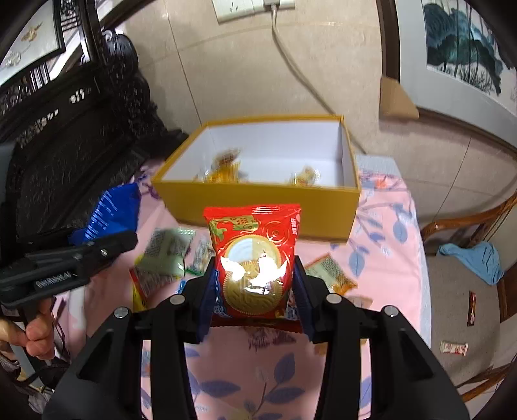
Input: Width of the red biscuit packet at (x=254, y=239) please.
Output: approximately 1.8 in
Input: Let me know the depth of the red biscuit packet at (x=254, y=239).
Output: approximately 4.6 in
